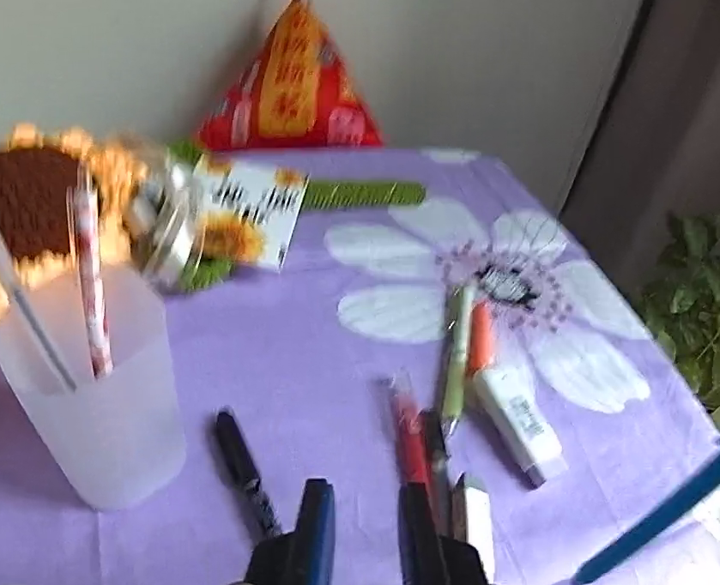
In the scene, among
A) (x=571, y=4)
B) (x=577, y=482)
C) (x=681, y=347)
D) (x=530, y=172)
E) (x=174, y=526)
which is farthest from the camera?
(x=530, y=172)

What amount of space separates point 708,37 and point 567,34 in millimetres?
247

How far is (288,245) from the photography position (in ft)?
1.286

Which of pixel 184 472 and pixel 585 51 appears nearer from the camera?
pixel 184 472

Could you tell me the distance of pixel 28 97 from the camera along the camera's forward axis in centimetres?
53.3

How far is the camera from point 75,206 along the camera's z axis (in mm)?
193

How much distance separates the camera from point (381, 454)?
27.0cm

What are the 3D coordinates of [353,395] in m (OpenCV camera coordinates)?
(-0.004, 0.059, 0.299)

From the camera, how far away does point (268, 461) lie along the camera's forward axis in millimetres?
257

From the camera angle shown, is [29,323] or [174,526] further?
[174,526]

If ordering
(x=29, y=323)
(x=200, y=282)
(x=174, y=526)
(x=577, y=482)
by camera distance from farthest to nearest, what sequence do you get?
(x=200, y=282) > (x=577, y=482) > (x=174, y=526) > (x=29, y=323)

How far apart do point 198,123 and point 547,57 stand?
0.537m

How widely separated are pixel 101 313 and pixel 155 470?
0.078 m

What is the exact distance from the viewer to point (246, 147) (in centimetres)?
55.1

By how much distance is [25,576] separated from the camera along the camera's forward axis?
0.184 m

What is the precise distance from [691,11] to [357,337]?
2.729ft

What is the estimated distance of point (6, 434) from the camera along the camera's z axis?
239mm

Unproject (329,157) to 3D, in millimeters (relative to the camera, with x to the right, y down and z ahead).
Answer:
(-30, -132, 501)

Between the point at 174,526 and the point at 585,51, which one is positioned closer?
the point at 174,526

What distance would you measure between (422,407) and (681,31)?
83.6 cm

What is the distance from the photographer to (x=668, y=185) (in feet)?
2.592

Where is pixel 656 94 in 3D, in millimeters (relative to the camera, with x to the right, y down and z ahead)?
(514, -368, 779)

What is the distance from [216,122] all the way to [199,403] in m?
0.379
